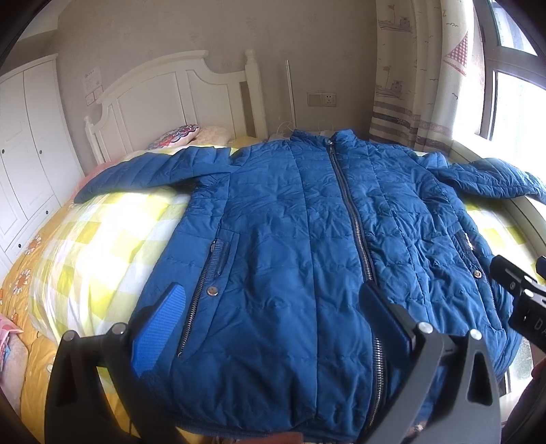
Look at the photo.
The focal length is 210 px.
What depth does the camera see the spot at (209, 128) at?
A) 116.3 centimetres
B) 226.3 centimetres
A
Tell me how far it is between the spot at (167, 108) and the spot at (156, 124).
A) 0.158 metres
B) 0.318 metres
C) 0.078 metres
A
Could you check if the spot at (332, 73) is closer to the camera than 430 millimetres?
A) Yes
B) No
B
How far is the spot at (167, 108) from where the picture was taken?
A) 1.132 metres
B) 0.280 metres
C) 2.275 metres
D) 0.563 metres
A
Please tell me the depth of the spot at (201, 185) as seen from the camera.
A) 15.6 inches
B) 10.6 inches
A
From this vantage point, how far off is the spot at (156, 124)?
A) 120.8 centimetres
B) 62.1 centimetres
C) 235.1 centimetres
A
